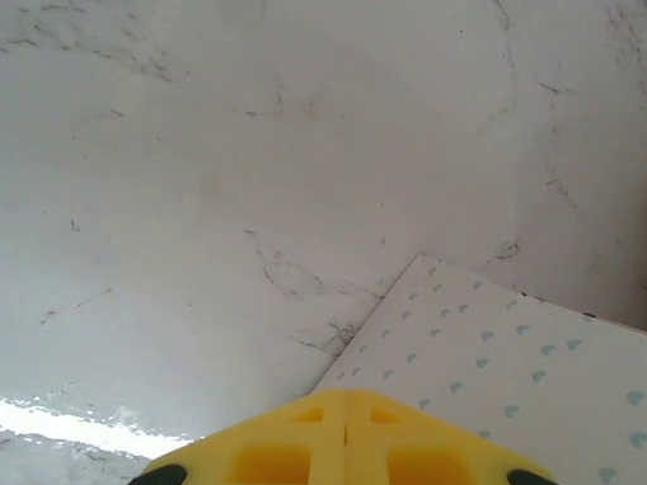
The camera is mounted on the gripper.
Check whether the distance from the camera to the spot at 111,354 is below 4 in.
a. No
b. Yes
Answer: a
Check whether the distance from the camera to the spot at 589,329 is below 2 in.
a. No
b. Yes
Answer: a
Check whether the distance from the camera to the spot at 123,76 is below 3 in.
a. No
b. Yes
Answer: a
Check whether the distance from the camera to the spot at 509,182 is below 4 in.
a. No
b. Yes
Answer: a
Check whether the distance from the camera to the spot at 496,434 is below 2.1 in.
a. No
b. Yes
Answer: a
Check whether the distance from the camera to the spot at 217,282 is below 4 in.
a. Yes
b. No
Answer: b
